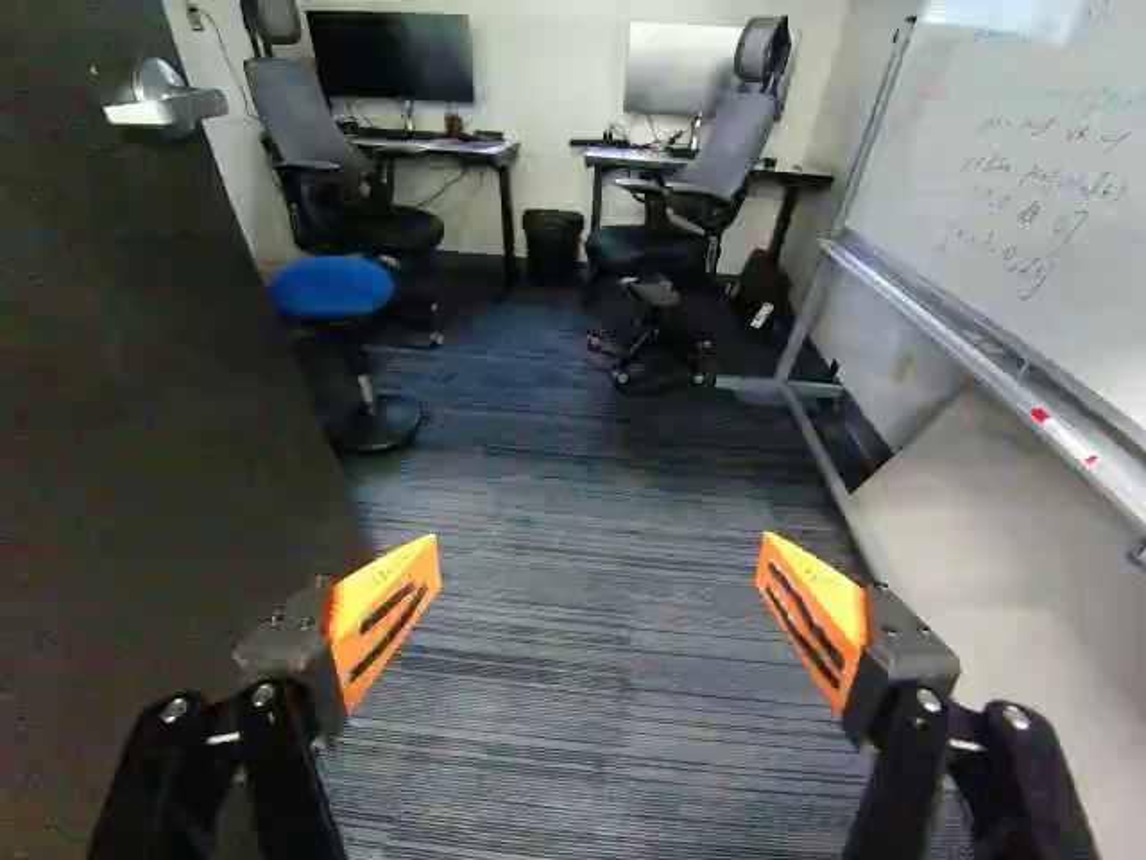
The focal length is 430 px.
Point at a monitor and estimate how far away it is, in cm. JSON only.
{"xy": [371, 54], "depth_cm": 213.8}
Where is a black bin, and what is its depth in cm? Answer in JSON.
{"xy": [550, 228], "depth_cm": 258.0}
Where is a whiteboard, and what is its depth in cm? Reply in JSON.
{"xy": [1000, 189], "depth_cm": 80.0}
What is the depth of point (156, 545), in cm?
50.8
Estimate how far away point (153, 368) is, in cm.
50.8
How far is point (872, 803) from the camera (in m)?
0.079
